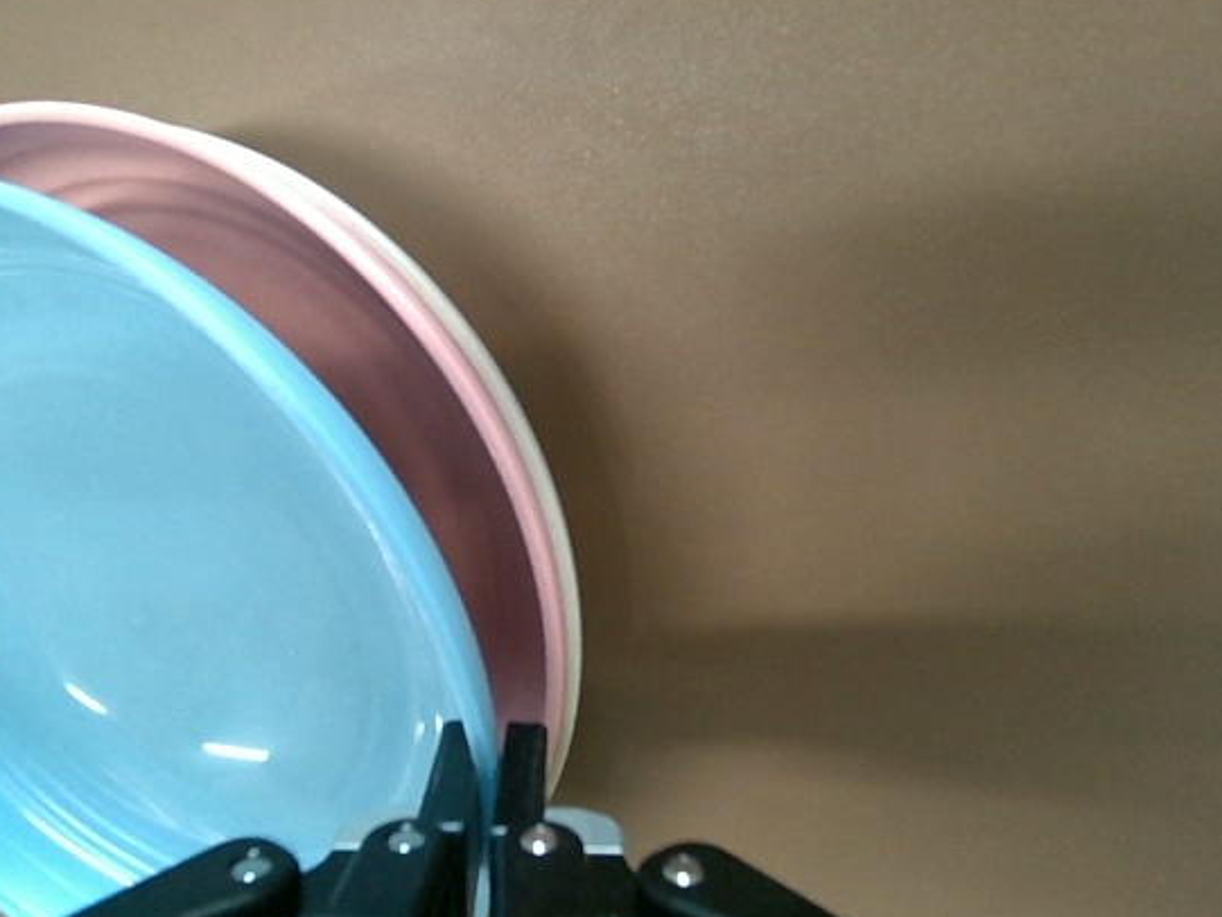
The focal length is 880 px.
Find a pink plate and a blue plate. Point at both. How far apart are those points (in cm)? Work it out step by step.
Pink plate: pixel (227, 208), depth ~ 17.3 cm
Blue plate: pixel (147, 619), depth ~ 19.5 cm
Difference across the image ~ 9.0 cm
Depth difference = 19.5 - 17.3 = 2.2 cm
Total distance = sqrt(difference across the image**2 + depth difference**2) = sqrt(9.0**2 + 2.2**2) = 9.3 cm
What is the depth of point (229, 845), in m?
0.114
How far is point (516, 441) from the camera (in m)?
0.154
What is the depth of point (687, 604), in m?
0.187
